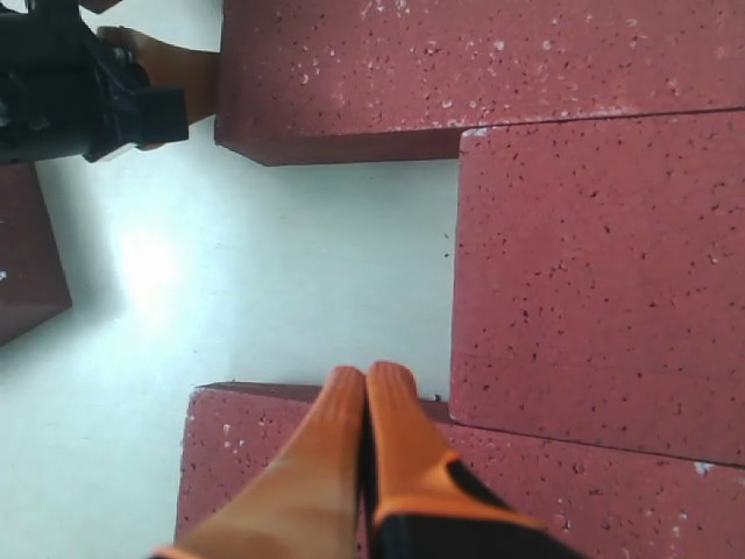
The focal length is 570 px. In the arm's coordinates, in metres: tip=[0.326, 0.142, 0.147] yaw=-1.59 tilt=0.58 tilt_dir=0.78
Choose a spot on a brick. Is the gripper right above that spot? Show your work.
Brick: pixel (614, 503)
Where the gripper would land: (484, 349)
Error right in the image ≈ 0.046 m
Error up in the image ≈ -0.048 m
Image right, in the arm's axes = (cos(yaw), sin(yaw)) = (cos(-1.59), sin(-1.59)) = (-0.019, -1.000)
Image up, in the arm's axes = (-sin(yaw), cos(yaw)) = (1.000, -0.019)
Move = error right × image right + error up × image up = 0.046 × (-0.019, -1.000) + (-0.048) × (1.000, -0.019) = (-0.049, -0.045) m
New position = tip + move = (0.326, 0.142) + (-0.049, -0.045) = (0.277, 0.097) m
Length of the move = √((-0.049)² + (-0.045)²) = 0.067 m
Lined up (within 0.02 m)? 0.067 ≥ 0.02, so no
